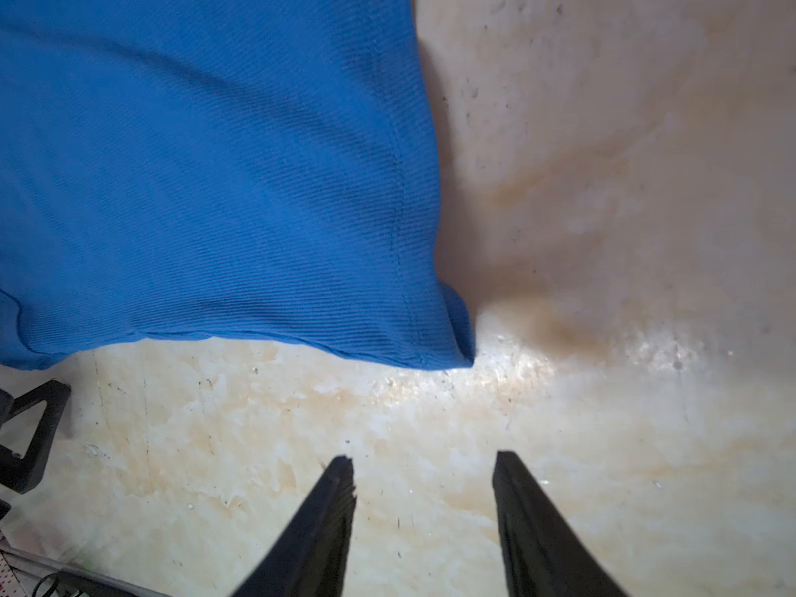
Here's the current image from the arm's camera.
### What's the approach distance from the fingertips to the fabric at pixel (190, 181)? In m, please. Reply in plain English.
To be level with the fabric at pixel (190, 181), the gripper must still advance 0.097 metres.

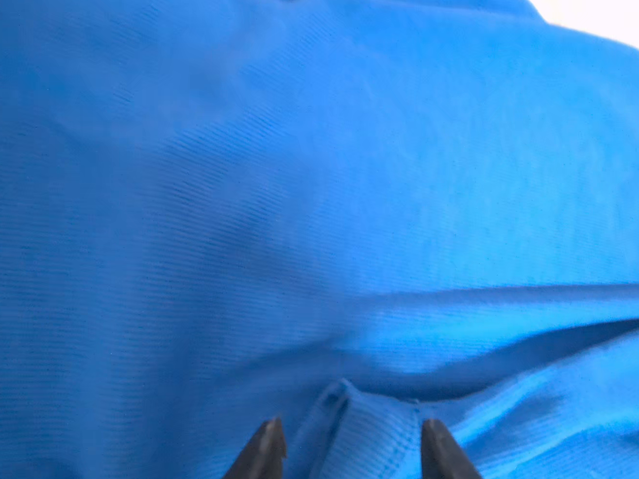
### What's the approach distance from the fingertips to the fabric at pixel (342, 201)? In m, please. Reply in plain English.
To be level with the fabric at pixel (342, 201), the gripper must still advance 0.065 metres.

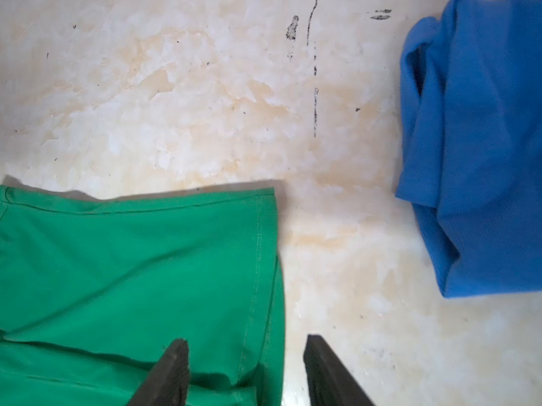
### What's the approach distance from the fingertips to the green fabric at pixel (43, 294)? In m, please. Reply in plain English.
To be level with the green fabric at pixel (43, 294), the gripper must still advance 0.152 metres.

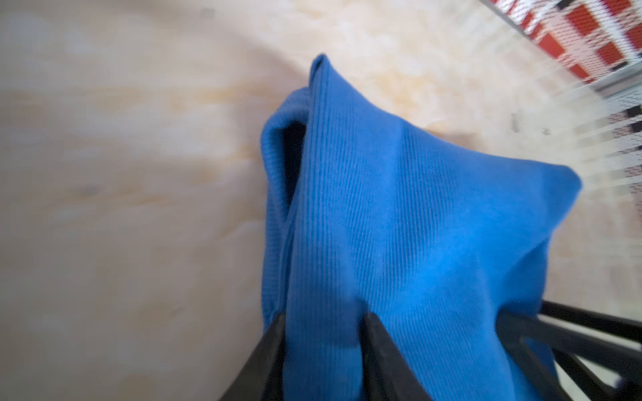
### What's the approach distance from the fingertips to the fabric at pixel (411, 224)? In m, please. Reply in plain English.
To be level with the fabric at pixel (411, 224), the gripper must still advance 0.029 metres.

